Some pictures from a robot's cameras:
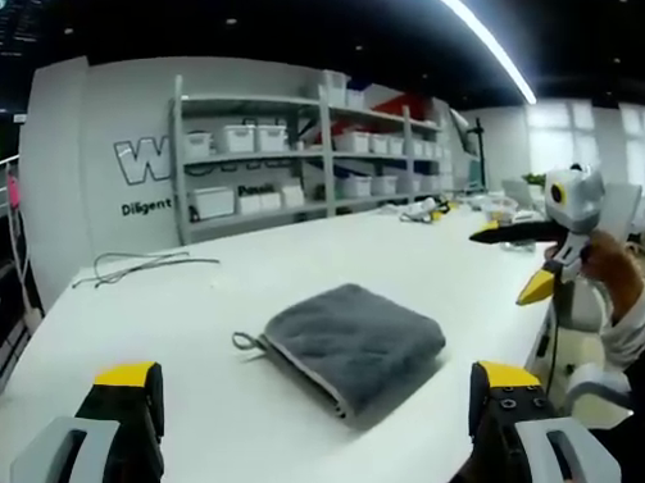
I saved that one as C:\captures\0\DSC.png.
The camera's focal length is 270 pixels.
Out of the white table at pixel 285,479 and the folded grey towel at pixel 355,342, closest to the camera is the white table.
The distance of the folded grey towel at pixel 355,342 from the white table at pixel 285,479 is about 0.16 metres.
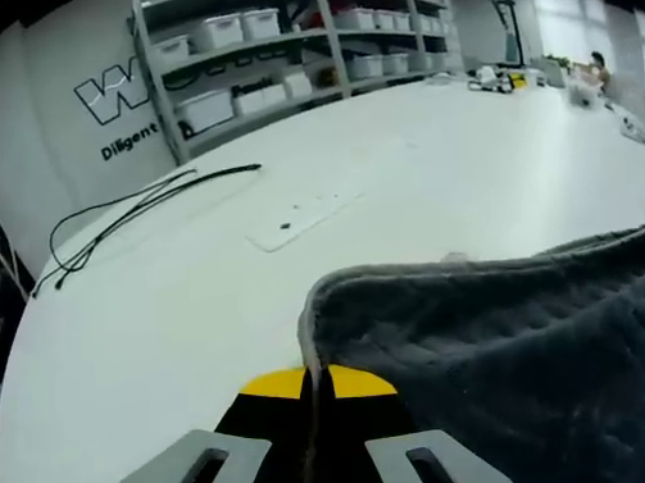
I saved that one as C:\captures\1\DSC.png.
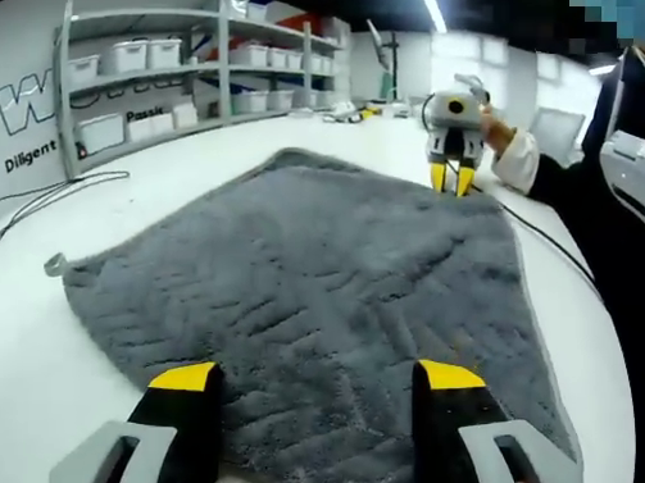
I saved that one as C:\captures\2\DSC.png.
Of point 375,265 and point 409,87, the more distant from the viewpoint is point 409,87.
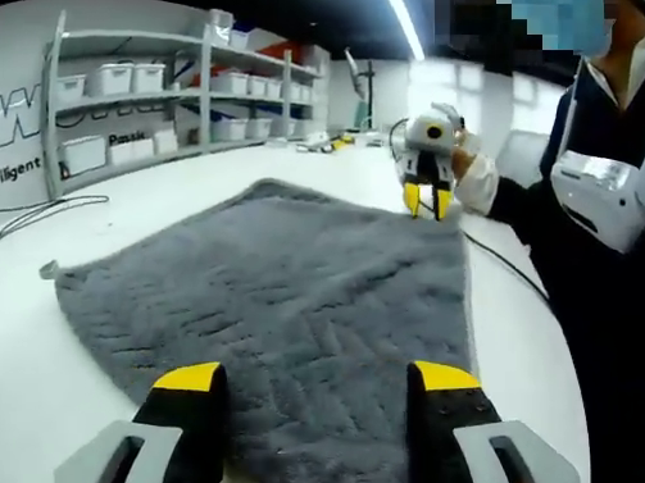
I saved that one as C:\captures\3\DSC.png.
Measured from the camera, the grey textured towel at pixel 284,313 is 0.17 metres away.
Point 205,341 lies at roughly 0.14 metres from the camera.
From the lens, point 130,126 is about 2.07 metres away.
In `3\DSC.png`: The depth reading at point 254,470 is 0.08 metres.
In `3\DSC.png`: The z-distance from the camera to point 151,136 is 2.13 metres.
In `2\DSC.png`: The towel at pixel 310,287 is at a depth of 0.16 metres.
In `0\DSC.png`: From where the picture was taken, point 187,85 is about 2.35 metres away.
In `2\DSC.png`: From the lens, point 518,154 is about 0.34 metres away.
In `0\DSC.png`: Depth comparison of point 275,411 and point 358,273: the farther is point 358,273.
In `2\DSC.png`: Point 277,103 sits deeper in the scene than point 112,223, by 2.89 metres.
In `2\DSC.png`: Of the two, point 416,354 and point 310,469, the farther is point 416,354.
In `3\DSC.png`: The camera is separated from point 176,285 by 0.19 metres.
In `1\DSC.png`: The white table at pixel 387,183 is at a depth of 0.28 metres.
